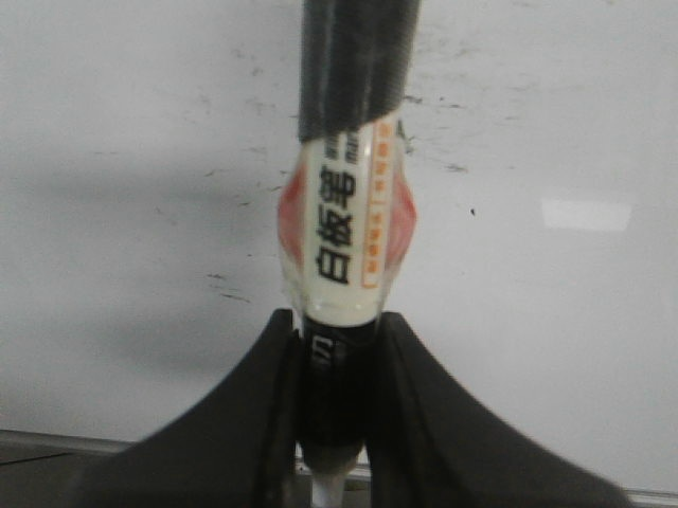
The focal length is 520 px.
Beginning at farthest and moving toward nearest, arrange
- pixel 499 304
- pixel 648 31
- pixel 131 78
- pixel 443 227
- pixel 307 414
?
1. pixel 499 304
2. pixel 443 227
3. pixel 131 78
4. pixel 648 31
5. pixel 307 414

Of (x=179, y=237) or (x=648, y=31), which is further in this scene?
(x=179, y=237)

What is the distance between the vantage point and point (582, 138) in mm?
167

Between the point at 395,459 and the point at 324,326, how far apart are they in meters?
0.03

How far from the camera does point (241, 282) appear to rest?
227 millimetres

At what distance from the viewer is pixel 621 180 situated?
17.6 cm

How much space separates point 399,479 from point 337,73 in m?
0.06

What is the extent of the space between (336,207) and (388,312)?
0.04 meters

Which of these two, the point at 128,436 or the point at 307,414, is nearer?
the point at 307,414

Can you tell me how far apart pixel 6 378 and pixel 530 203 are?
30.7cm

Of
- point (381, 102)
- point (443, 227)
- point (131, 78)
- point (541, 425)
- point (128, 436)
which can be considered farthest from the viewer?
point (128, 436)

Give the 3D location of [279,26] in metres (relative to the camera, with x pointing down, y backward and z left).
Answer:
(-0.060, -0.153, 0.018)

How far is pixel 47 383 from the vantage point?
0.31m

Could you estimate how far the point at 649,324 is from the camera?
0.22m

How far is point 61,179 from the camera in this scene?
0.649ft

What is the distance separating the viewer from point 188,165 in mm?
188

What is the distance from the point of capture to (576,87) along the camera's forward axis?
0.16 meters

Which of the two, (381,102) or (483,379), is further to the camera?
(483,379)

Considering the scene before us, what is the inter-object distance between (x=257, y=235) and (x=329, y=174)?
0.13m

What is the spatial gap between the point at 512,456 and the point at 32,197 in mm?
206

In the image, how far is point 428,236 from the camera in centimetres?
20.1

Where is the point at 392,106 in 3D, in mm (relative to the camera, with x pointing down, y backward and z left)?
(-19, -79, -8)

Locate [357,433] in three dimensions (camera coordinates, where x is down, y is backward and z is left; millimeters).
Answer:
(40, -102, -3)
